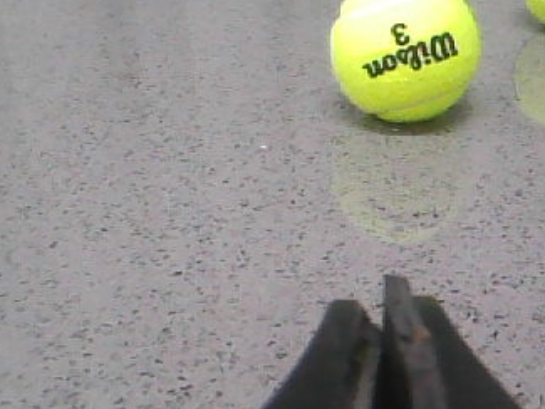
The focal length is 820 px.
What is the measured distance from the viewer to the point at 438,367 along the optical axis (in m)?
0.095

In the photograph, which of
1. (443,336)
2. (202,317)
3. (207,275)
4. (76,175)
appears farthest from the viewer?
(76,175)

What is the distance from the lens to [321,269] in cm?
27.5

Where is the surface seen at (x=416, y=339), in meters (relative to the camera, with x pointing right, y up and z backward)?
(0.018, -0.017, -0.103)

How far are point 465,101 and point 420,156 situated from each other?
7.0 cm

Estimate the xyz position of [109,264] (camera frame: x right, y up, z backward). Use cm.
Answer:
(-5.4, -2.0, -28.7)

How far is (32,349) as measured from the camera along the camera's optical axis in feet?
0.815

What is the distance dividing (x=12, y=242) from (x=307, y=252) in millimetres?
103

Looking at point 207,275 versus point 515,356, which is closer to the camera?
point 515,356

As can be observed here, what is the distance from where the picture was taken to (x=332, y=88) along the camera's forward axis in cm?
42.6

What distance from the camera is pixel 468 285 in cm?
26.0

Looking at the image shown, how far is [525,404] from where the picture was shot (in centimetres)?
21.1

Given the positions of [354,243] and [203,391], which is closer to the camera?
[203,391]

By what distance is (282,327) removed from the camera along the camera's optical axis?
9.77 inches

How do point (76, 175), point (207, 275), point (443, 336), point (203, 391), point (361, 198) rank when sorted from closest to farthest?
1. point (443, 336)
2. point (203, 391)
3. point (207, 275)
4. point (361, 198)
5. point (76, 175)

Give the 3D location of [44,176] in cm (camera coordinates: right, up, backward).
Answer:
(-9.2, 1.2, -35.0)

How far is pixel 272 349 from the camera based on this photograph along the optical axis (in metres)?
0.240

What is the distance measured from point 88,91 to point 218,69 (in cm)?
7.0

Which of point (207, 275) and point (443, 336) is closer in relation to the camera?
point (443, 336)

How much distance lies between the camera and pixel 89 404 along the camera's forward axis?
0.226 metres

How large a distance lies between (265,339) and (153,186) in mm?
112

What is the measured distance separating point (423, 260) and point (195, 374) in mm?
87

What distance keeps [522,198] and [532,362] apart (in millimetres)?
99
